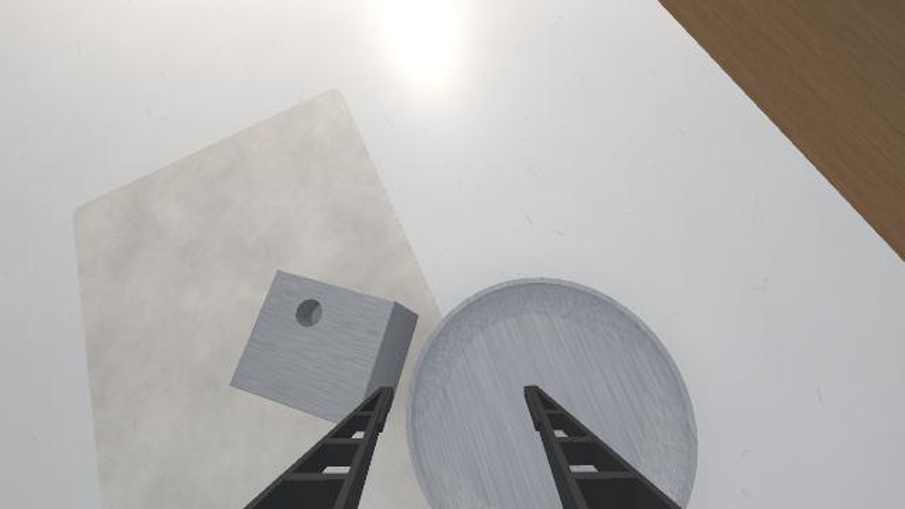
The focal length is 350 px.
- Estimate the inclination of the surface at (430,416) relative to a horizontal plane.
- 24 deg
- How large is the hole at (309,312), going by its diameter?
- 0.7 inches
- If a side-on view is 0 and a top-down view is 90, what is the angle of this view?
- 72 deg
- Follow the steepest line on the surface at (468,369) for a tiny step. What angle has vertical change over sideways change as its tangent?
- 0 deg
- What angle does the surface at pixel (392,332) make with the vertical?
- 1 deg
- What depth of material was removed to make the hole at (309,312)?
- 0.7 inches
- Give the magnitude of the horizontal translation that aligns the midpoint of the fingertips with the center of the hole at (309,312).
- 4.0 inches
